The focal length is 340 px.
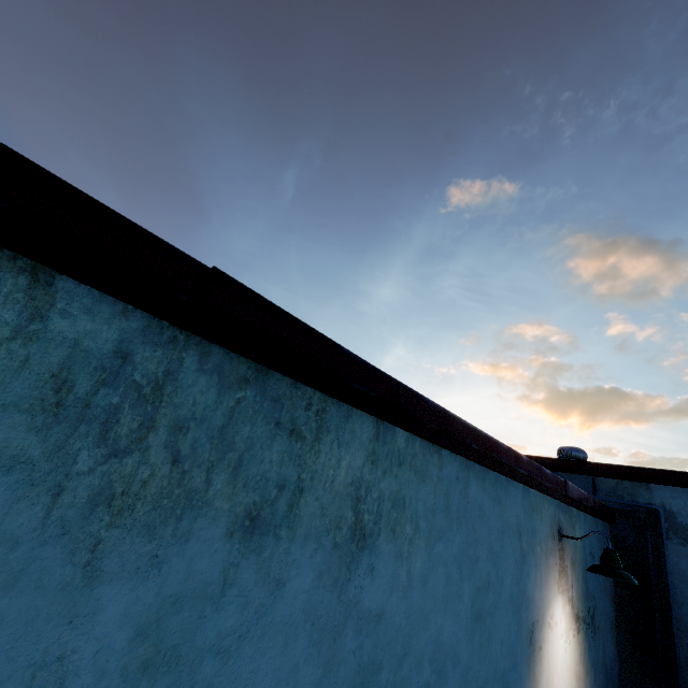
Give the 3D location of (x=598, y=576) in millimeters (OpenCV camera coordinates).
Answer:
(3923, 3592, 5309)

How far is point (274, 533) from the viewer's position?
5.17ft

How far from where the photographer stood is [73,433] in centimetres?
112

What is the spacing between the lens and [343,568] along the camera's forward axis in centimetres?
183

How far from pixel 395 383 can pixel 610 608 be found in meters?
6.60

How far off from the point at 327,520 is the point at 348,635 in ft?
2.03

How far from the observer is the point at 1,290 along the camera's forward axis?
3.41ft

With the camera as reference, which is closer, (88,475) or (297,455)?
(88,475)

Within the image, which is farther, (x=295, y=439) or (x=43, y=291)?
(x=295, y=439)

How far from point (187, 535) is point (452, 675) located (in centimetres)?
233

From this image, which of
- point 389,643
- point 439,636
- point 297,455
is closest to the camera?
point 297,455

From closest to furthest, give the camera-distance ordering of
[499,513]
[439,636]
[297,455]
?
[297,455]
[439,636]
[499,513]

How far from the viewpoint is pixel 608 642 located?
5289 mm

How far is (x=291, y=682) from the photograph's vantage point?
1547mm

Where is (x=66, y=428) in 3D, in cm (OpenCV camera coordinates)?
(-89, 27, 111)

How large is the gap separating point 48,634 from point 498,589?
128 inches

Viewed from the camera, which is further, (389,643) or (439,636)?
(439,636)

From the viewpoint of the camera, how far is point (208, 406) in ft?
4.70

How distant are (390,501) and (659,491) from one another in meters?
6.67

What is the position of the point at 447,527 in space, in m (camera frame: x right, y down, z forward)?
(0.78, 1.37, 2.57)

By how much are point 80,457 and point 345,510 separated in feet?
4.20

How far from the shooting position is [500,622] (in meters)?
2.96

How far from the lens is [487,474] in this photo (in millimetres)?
3125
